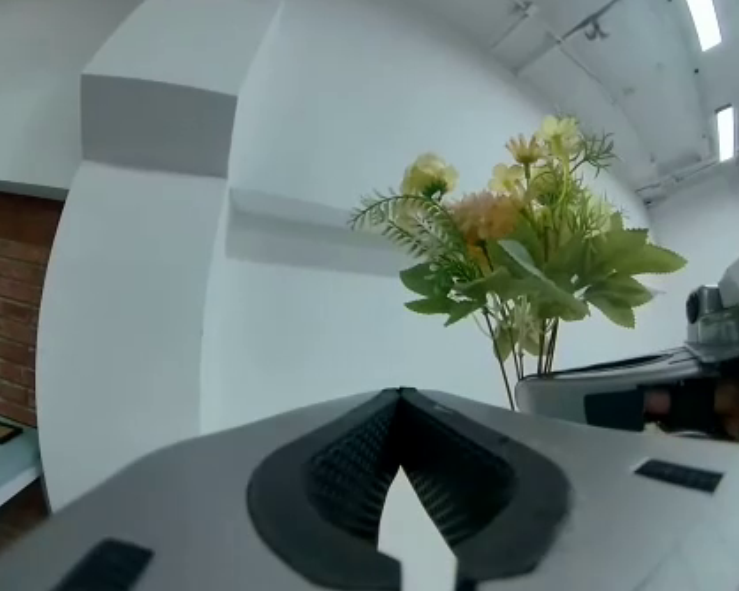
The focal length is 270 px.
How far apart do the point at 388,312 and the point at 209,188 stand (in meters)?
0.59

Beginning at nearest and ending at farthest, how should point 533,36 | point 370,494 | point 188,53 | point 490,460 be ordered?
1. point 490,460
2. point 370,494
3. point 188,53
4. point 533,36

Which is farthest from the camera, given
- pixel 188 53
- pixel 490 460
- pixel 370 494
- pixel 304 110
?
pixel 304 110

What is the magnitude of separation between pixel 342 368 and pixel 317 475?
770 millimetres

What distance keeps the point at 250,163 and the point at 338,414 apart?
0.79 meters

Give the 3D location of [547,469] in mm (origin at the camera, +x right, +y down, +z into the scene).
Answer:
(41, 43, 51)

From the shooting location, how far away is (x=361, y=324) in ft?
2.68

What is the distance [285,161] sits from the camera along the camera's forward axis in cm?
70.6

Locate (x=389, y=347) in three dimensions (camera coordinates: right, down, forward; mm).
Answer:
(64, 169, 856)

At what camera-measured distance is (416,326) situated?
883 millimetres

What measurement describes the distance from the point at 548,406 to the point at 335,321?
2.301 ft

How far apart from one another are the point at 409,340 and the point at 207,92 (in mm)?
878

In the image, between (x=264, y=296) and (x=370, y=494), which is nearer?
(x=370, y=494)

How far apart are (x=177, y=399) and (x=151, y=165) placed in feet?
1.56

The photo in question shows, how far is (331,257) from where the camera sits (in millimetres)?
766

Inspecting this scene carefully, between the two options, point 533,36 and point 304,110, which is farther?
point 533,36

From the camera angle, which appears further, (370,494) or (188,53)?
(188,53)

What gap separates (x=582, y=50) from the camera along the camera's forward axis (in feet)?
3.53

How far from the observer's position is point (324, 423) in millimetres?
79

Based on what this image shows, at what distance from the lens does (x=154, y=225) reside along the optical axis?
1.439 feet

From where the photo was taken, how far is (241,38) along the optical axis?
1.404 feet

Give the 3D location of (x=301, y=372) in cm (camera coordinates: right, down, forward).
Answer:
(-19.8, 22.6, 76.8)

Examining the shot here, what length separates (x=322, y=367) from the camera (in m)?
0.79
